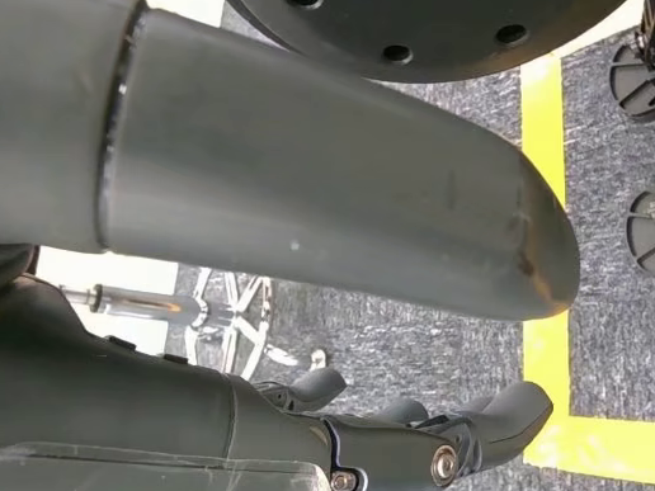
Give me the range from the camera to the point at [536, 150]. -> Its depth is about 73.6 cm.
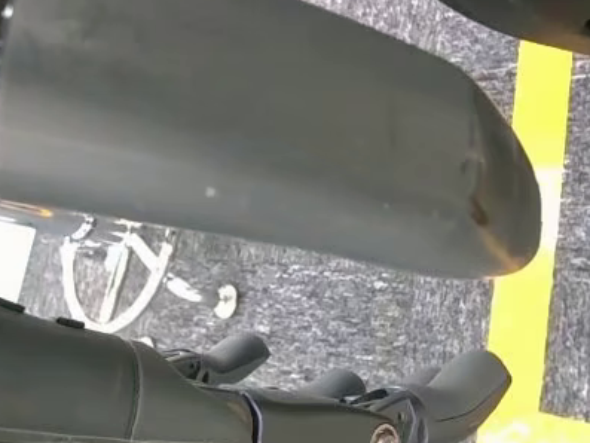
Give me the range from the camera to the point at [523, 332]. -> Its depth is about 65.5 cm.
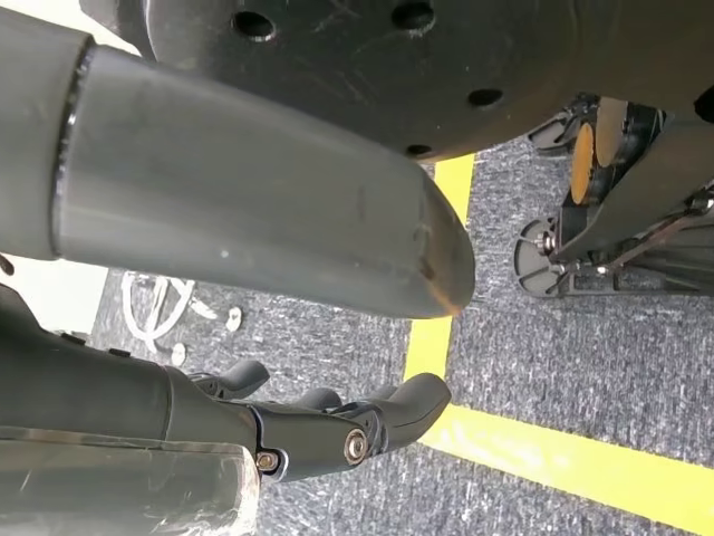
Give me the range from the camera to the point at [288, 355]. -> Its depth is about 89.3 cm.
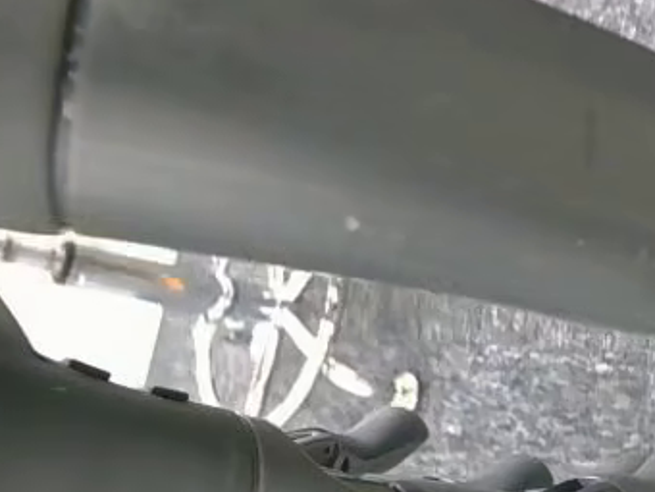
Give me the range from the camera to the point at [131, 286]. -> Its depth is about 101.7 cm.
